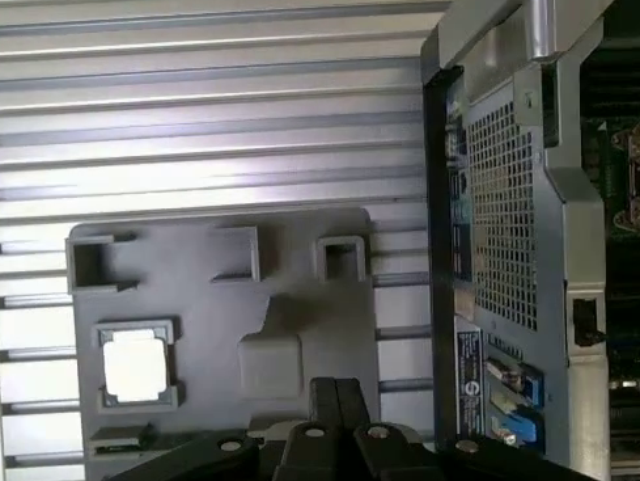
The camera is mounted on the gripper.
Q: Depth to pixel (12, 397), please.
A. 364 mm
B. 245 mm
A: A
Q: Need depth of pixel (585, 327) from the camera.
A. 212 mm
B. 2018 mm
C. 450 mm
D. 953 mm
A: A
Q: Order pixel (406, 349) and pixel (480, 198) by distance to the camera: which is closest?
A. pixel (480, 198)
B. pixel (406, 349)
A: A
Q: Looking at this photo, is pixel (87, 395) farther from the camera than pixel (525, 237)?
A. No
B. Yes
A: B
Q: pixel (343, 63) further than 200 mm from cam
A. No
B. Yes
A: B
